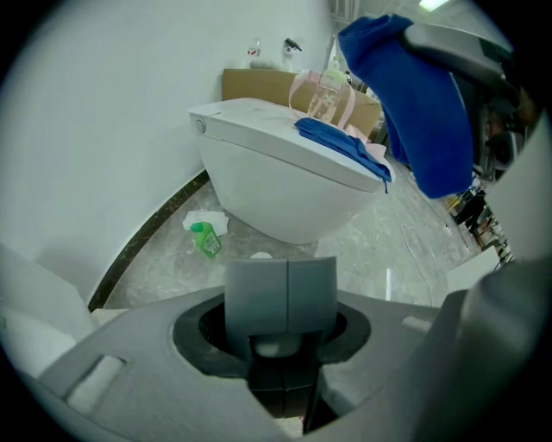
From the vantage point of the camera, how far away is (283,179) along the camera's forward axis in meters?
0.34

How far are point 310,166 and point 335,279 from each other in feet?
0.86

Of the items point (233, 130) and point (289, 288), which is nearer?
point (289, 288)

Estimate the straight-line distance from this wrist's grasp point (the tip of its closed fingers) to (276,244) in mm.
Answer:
533

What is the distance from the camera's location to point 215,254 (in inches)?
22.04

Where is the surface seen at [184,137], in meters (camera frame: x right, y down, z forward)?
(-0.442, -0.405, 0.522)

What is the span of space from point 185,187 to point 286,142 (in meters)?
0.69

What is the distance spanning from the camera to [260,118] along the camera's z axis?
1.028 ft

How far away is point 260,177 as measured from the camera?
0.38m

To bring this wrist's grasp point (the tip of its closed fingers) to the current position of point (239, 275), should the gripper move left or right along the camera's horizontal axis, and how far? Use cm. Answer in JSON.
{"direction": "left", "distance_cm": 2.6}

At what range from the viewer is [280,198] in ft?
1.33

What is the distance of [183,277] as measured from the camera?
1.587ft

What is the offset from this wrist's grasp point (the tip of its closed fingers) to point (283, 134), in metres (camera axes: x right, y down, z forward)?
(0.018, -0.246, 0.159)

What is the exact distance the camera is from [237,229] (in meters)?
0.66

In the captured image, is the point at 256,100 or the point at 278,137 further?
the point at 256,100

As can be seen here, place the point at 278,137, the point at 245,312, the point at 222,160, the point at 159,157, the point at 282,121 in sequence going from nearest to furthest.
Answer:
the point at 245,312, the point at 278,137, the point at 282,121, the point at 222,160, the point at 159,157

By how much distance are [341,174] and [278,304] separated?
286mm

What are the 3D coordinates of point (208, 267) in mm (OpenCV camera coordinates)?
(-285, 221, 531)

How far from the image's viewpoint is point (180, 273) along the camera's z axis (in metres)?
0.49

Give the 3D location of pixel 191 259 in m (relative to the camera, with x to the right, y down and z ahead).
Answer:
(-0.377, 0.194, 0.537)

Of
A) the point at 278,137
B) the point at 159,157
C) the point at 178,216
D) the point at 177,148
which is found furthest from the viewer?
the point at 178,216

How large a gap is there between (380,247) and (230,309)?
0.97 m

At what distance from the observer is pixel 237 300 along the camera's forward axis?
0.06 m

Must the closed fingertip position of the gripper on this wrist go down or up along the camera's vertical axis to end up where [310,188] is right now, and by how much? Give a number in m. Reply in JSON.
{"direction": "up", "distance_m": 0.130}

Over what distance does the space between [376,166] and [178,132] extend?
792mm

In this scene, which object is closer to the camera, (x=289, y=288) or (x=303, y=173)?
(x=289, y=288)

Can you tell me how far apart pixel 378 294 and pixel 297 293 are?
0.80 metres
